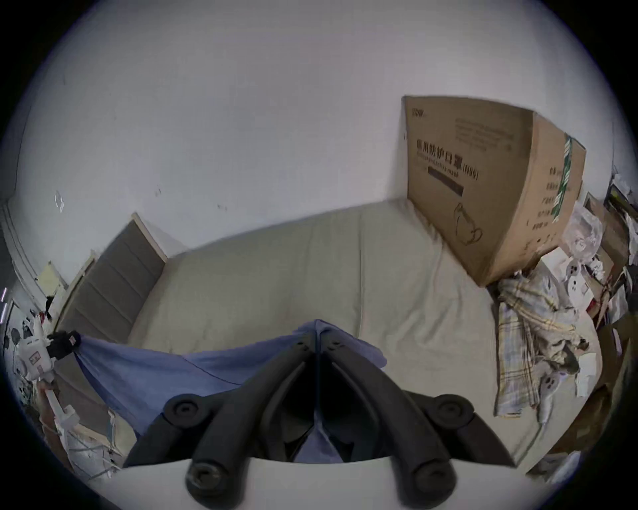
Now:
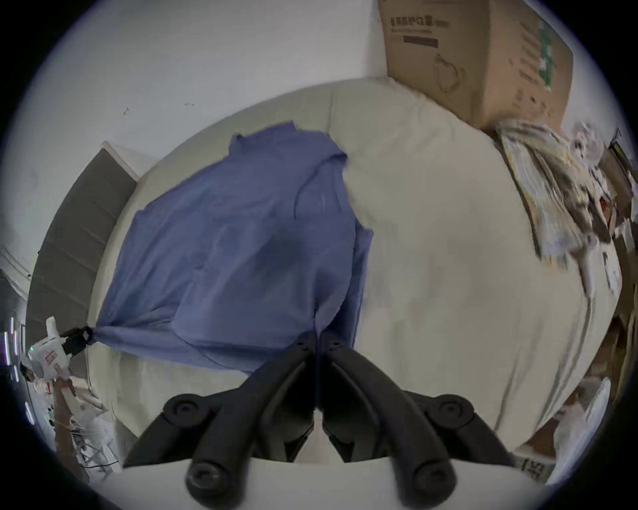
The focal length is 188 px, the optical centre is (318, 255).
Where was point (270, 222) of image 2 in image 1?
hidden
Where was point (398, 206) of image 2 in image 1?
hidden
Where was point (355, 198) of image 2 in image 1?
hidden
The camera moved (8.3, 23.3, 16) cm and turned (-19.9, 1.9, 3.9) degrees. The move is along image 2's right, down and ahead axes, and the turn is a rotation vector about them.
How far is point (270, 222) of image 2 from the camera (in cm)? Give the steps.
Same point in image 1: hidden, so can't triangulate
Depth: about 24.8 cm
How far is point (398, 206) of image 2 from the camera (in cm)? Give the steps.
Same point in image 1: hidden, so can't triangulate
Depth: about 22.7 cm
